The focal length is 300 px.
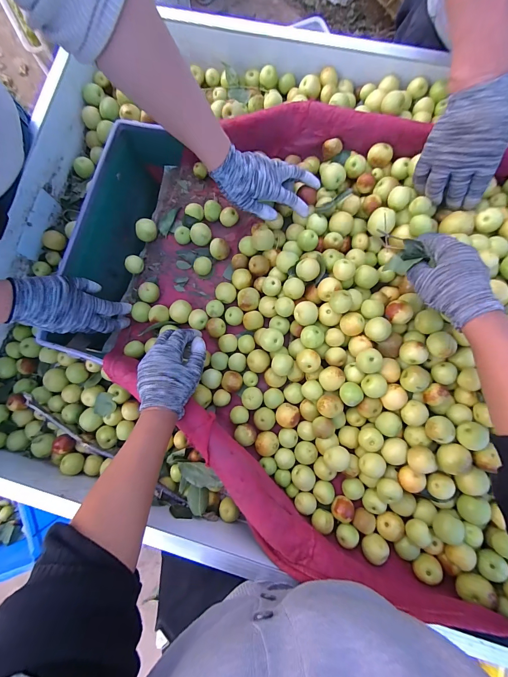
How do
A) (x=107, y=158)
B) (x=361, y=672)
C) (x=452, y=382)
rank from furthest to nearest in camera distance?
1. (x=107, y=158)
2. (x=452, y=382)
3. (x=361, y=672)

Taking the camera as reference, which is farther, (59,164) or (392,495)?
(59,164)

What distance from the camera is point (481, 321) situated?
1.033 feet

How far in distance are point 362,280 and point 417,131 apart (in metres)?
0.235

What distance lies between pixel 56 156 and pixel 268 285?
17.41 inches

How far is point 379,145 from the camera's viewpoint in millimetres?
477

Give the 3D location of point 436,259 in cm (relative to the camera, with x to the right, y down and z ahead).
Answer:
(21.2, -9.2, 35.0)

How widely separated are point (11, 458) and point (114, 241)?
1.318ft

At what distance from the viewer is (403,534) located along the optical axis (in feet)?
1.373

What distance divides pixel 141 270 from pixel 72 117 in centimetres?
29.3

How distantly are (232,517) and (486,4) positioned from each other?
724 millimetres

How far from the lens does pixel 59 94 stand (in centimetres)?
50.0

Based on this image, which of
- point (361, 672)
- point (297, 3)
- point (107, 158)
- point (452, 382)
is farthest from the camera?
point (297, 3)

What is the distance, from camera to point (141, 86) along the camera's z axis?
0.351 metres

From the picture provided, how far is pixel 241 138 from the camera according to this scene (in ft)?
1.636

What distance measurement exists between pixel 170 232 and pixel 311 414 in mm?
404

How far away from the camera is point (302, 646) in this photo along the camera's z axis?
190 millimetres

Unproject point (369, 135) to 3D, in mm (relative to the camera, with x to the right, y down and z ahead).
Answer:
(183, -322, 478)

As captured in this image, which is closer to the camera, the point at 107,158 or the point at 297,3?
the point at 107,158

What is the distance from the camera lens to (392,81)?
479 mm

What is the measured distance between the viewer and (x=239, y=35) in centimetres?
51.4

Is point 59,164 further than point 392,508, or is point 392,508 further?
point 59,164

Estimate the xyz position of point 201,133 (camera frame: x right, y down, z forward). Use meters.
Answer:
(-0.071, -0.275, 0.403)
